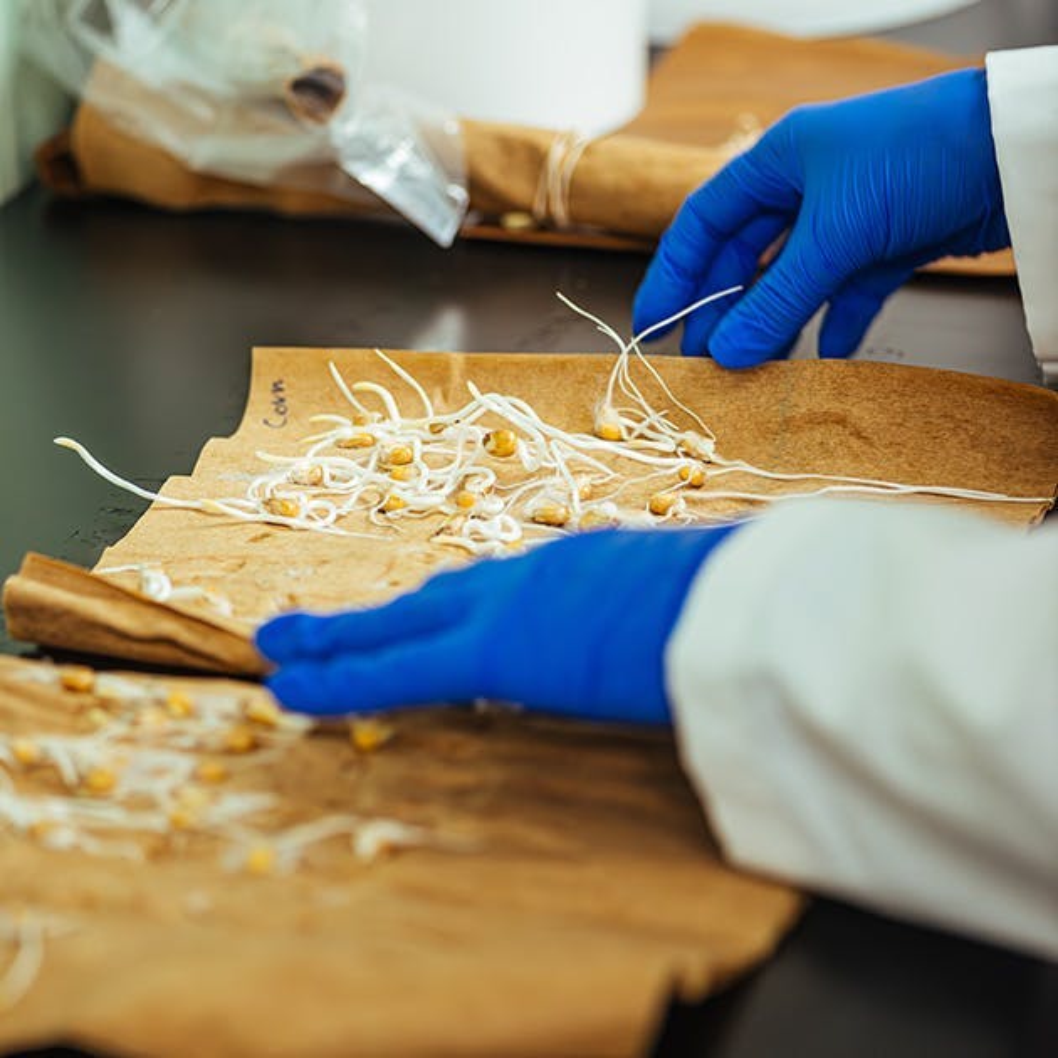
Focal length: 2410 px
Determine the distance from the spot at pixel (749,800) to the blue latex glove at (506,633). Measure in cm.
approx 10.2 cm

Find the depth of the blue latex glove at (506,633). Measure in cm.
That's 84.3 cm.

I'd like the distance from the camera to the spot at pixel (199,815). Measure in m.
Depth: 0.857 m.

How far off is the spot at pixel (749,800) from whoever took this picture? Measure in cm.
82.4 cm, roughly.

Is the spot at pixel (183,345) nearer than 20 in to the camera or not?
no

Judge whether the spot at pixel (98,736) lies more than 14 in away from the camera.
yes

